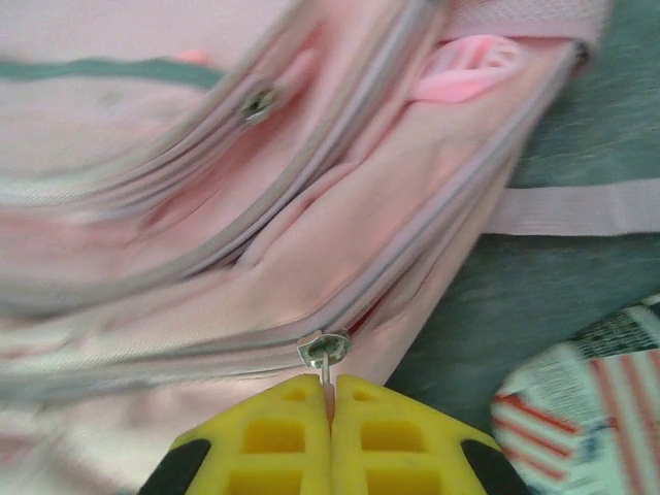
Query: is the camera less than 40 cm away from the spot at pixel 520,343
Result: Yes.
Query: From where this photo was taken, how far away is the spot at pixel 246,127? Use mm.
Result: 149 mm.
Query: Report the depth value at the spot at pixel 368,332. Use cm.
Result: 13.3 cm.
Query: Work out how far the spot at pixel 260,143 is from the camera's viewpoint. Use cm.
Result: 15.3 cm.
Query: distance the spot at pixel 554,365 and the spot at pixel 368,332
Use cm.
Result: 6.7 cm.
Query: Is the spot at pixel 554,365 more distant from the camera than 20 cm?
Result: No.
